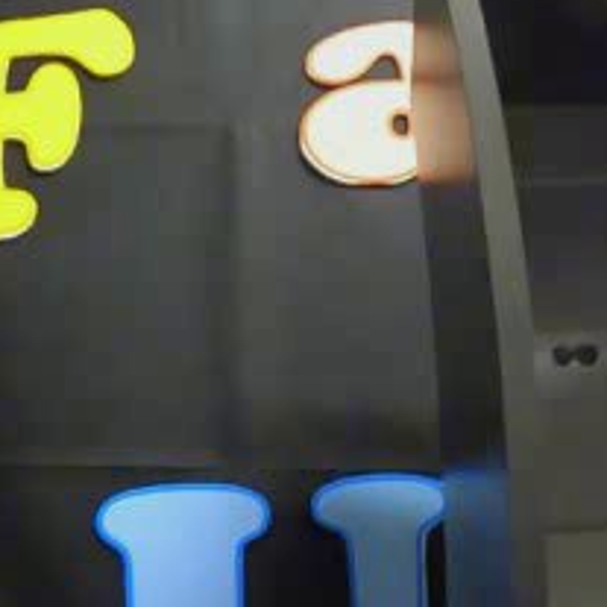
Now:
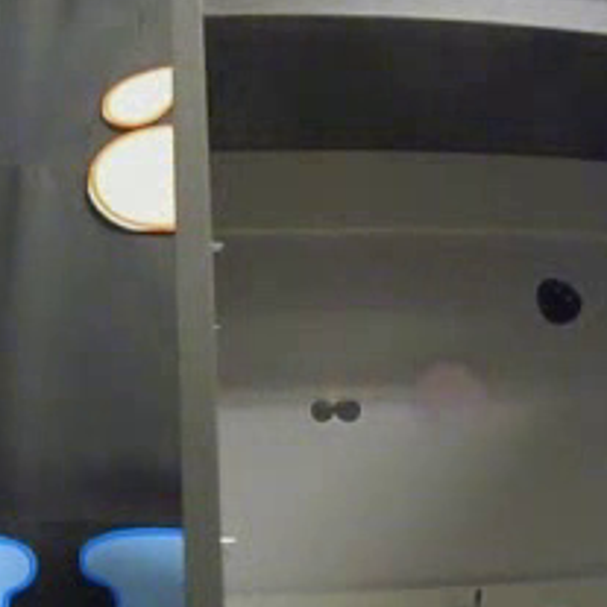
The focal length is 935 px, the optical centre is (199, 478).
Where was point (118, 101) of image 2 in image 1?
[321, 58]
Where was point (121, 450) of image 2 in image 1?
[358, 398]
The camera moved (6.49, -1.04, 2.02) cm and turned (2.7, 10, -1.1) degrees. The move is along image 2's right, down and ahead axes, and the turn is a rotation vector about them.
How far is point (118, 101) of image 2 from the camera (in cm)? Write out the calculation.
Same point in image 1: (321, 58)
Lens distortion: too large to triangulate
Estimated depth ≈ 90.4 cm
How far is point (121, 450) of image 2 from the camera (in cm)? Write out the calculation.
Same point in image 1: (358, 398)
Lens distortion: too large to triangulate
Estimated depth ≈ 83.4 cm
